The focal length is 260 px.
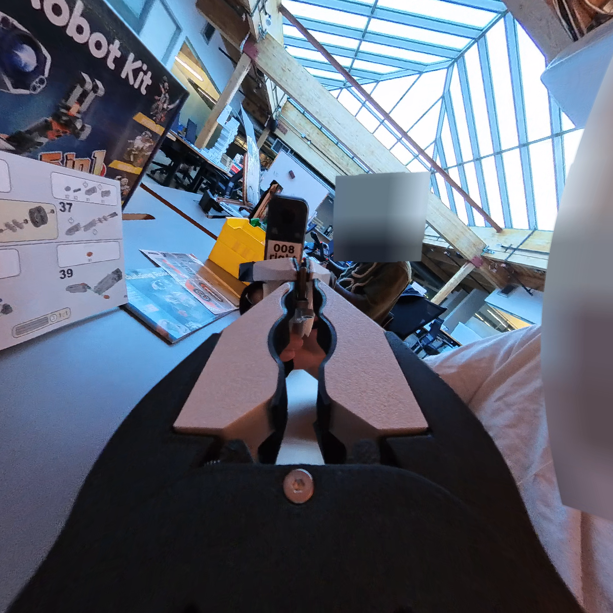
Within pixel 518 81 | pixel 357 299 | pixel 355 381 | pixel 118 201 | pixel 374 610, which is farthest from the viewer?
pixel 518 81

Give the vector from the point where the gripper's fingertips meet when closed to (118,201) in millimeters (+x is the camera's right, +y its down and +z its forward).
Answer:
(-188, -91, 106)

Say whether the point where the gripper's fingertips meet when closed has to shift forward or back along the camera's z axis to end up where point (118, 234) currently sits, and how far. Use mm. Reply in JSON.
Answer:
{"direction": "forward", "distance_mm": 111}

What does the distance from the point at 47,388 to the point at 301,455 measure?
0.230 meters

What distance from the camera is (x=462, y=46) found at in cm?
474.2

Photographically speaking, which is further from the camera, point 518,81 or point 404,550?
point 518,81

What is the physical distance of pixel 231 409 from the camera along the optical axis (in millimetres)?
68

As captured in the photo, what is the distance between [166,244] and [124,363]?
331 mm

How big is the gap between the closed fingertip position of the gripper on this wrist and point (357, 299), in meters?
0.998

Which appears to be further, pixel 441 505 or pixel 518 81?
pixel 518 81

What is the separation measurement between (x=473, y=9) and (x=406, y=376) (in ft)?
21.715

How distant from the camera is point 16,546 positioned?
0.392ft

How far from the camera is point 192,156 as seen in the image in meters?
4.032

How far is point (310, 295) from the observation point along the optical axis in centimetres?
15.7

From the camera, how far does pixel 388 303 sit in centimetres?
112.6

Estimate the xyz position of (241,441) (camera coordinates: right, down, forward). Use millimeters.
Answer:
(-15, 32, 61)

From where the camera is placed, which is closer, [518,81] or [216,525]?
[216,525]

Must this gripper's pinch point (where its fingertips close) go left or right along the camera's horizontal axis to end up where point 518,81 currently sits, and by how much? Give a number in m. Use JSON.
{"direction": "right", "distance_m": 3.373}

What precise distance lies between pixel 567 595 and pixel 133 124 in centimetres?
33.9

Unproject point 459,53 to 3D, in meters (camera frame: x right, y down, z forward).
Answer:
(2.908, -4.813, 4.886)

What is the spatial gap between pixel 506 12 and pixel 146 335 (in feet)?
20.973

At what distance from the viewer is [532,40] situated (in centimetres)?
182.8

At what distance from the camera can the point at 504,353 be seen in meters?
0.356

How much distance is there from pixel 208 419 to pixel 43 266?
219 mm

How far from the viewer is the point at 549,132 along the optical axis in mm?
4165

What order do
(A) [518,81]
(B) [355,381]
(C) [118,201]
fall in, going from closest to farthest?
(B) [355,381]
(C) [118,201]
(A) [518,81]

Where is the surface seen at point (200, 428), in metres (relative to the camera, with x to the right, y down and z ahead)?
(-0.026, 0.030, 0.064)
